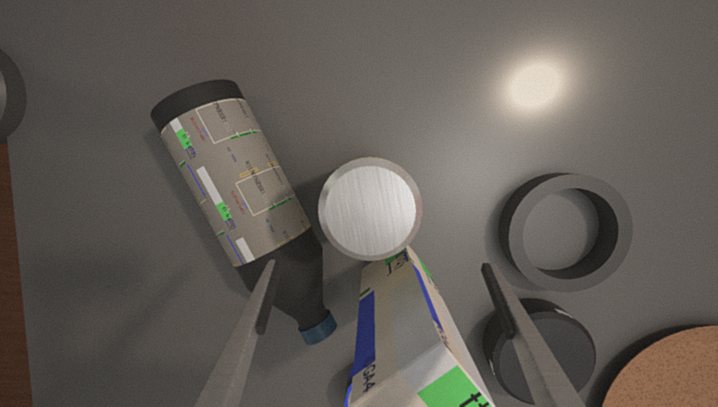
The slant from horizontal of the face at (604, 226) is 90 deg.
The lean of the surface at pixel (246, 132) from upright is 30 deg.
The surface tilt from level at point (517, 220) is 0 deg.
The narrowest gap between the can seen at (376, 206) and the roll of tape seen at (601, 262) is 91 mm.
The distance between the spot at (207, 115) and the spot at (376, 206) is 144 mm.
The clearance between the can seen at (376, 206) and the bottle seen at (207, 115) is 30 mm.
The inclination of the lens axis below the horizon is 82 deg.
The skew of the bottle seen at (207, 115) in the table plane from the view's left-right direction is 63 deg.
